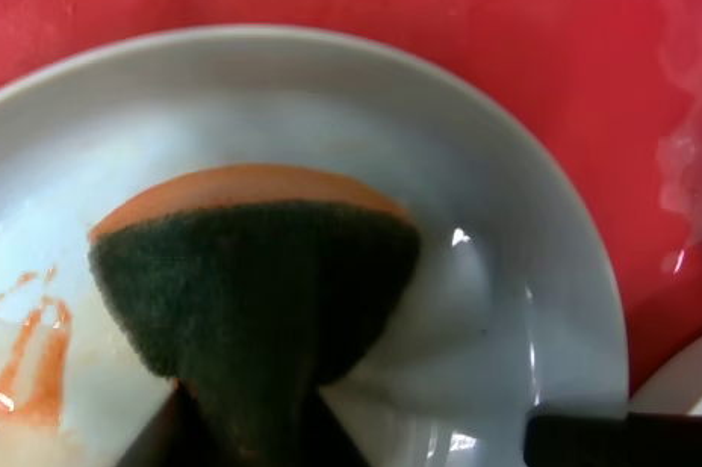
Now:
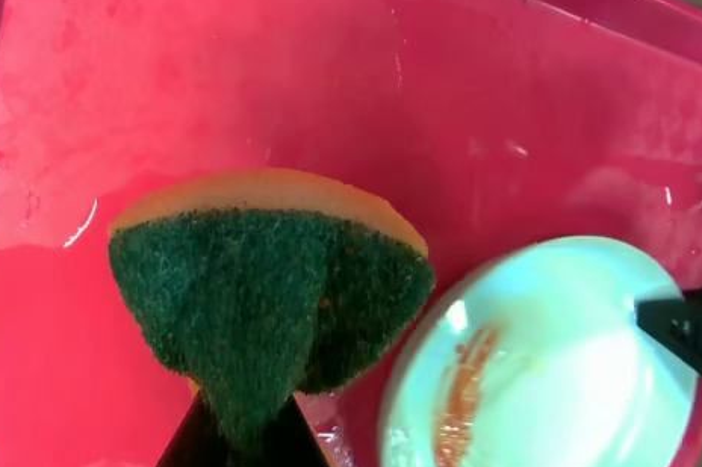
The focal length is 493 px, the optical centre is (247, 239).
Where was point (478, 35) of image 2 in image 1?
out of view
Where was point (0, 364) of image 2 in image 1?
out of view
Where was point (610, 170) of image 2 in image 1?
out of view
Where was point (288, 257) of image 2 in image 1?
moved
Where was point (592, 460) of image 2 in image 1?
out of view
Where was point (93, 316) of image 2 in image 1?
out of view
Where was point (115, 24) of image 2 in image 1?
out of view
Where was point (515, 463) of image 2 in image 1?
out of view
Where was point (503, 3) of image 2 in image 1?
out of view
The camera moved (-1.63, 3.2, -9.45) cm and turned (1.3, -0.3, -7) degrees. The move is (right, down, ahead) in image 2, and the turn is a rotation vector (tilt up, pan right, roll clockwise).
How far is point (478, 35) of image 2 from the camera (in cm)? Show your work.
Same point in image 1: out of view, so can't triangulate
Depth ~ 21.4 cm
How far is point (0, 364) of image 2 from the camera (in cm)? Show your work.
Same point in image 1: out of view, so can't triangulate
Depth ~ 18.9 cm
